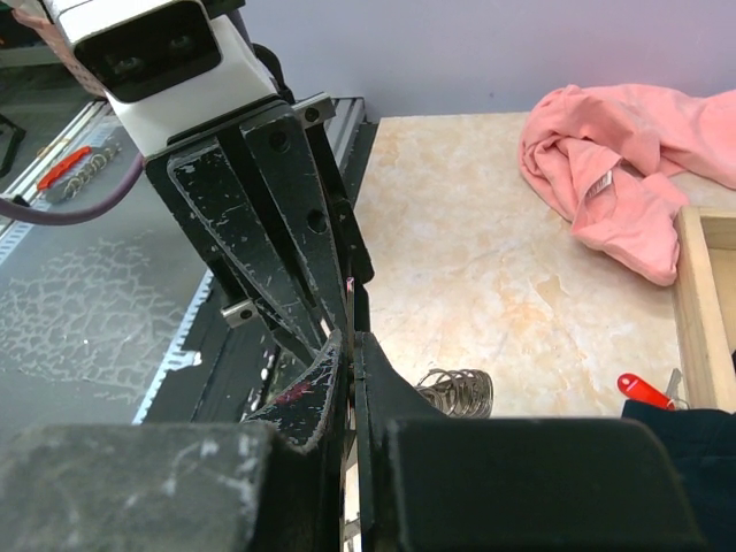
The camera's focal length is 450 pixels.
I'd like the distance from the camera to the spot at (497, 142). 64 centimetres.
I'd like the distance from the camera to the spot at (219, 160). 16 centimetres.
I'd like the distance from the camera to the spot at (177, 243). 61 centimetres.
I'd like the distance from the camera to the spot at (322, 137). 20 centimetres.
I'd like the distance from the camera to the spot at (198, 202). 17 centimetres.
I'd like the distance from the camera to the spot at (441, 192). 60 centimetres.
